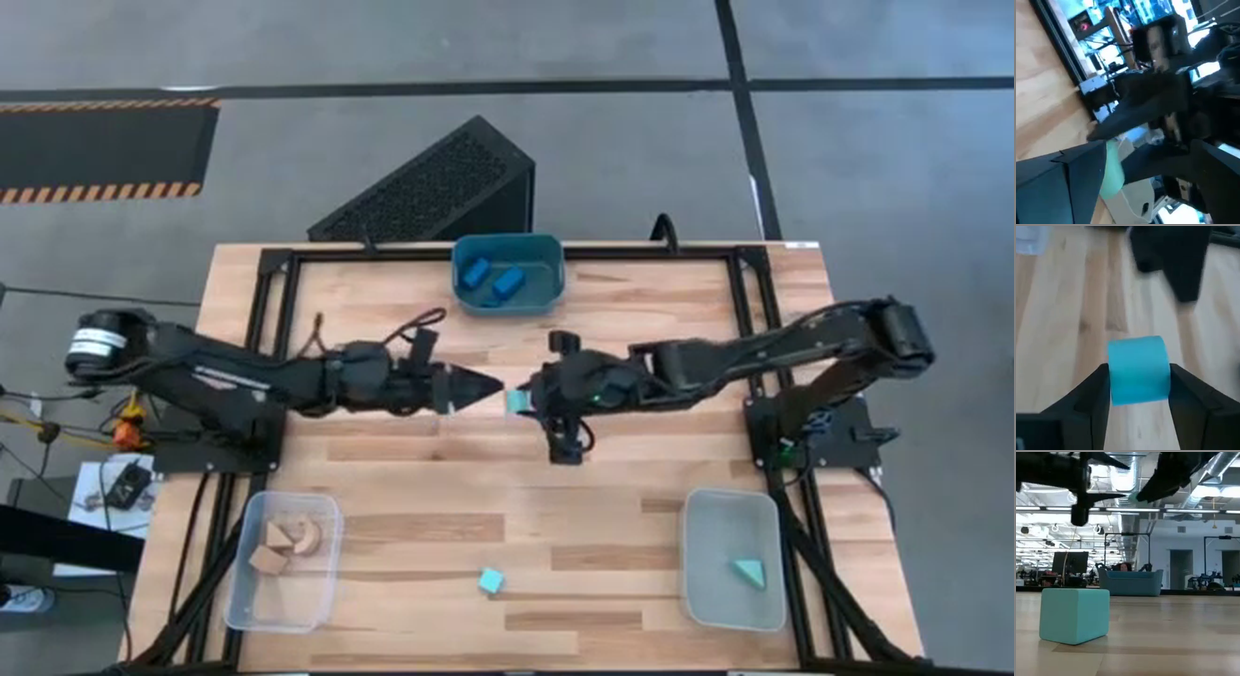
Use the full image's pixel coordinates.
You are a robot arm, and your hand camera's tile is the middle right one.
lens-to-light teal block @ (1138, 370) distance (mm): 99
